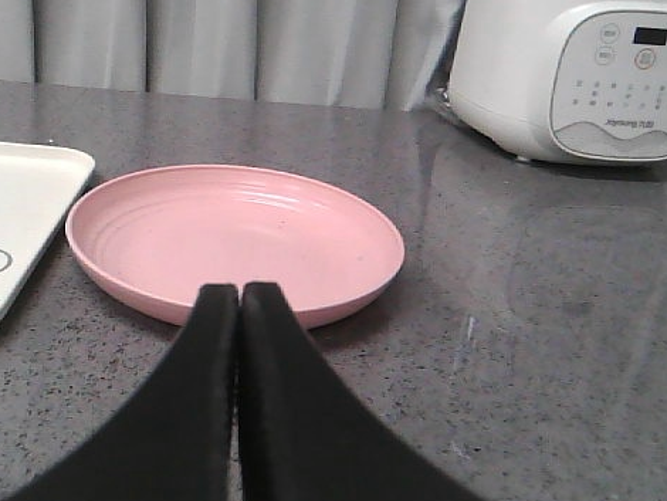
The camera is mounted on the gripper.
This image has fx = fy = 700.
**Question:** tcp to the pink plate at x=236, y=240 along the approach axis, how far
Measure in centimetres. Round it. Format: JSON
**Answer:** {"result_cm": 30}

